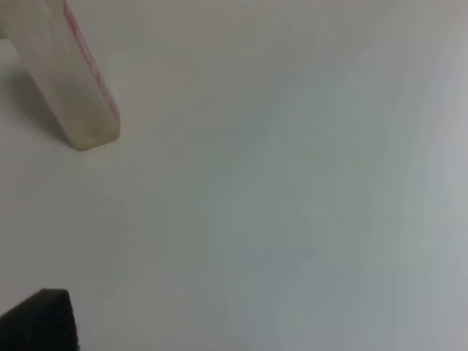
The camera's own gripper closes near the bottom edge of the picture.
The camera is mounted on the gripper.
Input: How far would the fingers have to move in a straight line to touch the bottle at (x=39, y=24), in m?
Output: ~0.313 m
